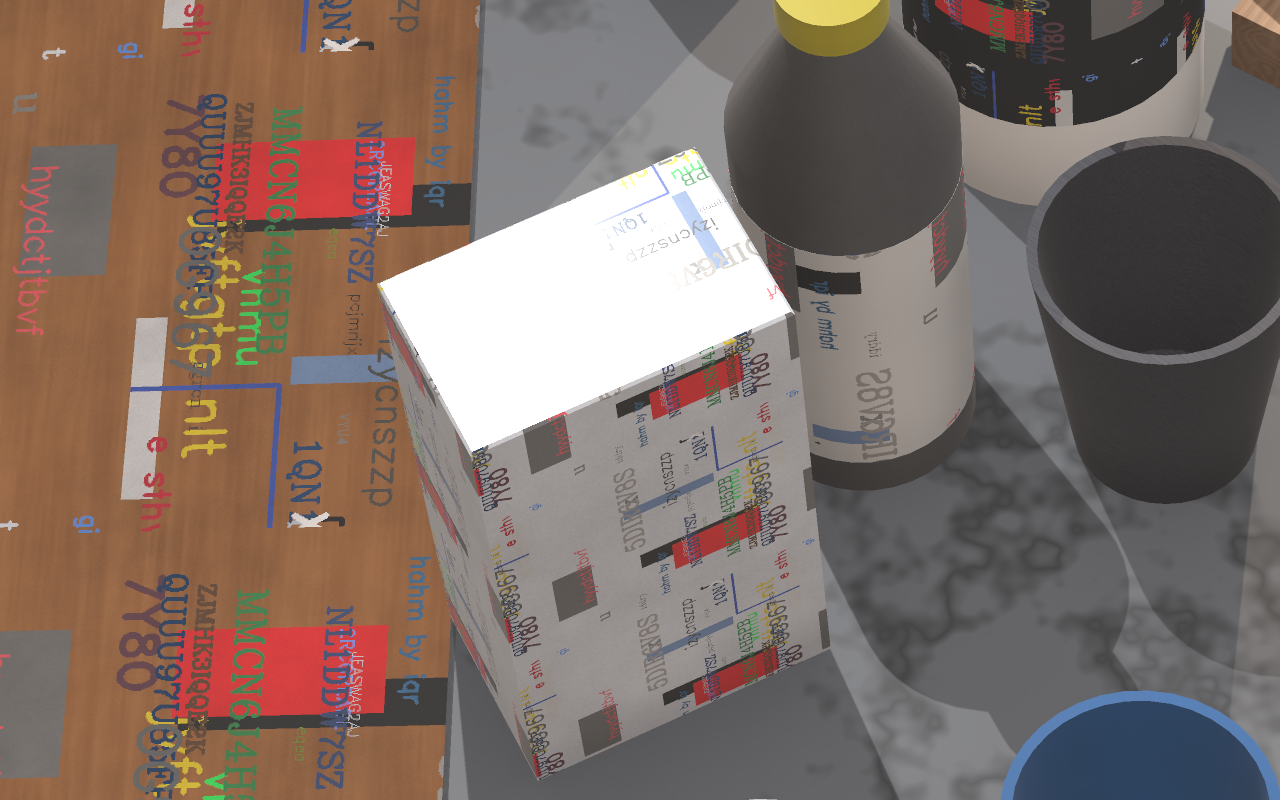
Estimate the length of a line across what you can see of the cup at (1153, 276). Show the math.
Physical size ≈ 10.7 cm
Endpoints: (1153, 137), (1153, 502)
Size in pixels = 502 - 137 = 365 px
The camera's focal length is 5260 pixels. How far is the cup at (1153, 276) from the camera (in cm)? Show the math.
Distance = focal length · physical size / size in pixels = 5260 · 10.7 / 365 = 154.2 cm
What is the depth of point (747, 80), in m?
1.388
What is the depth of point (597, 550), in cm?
137.3
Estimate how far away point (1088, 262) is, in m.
1.469
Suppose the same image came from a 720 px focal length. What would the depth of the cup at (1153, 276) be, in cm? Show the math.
Distance = focal length · physical size / size in pixels = 720 · 10.7 / 365 = 21.1 cm
